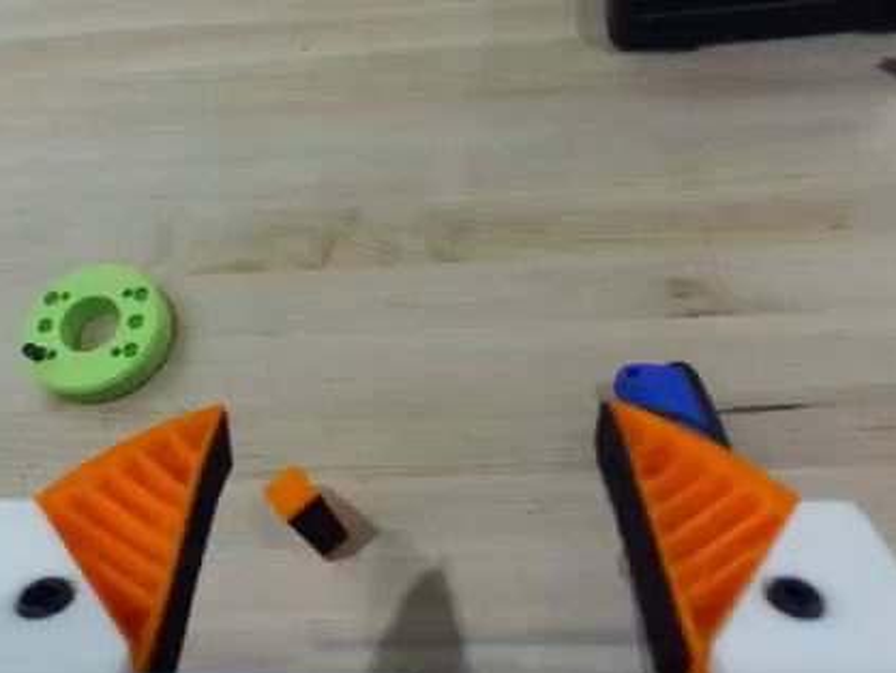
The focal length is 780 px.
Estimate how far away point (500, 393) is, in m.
0.446
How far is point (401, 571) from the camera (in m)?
0.411
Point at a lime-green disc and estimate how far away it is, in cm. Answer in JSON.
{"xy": [86, 371], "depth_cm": 45.8}
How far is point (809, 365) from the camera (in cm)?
43.2
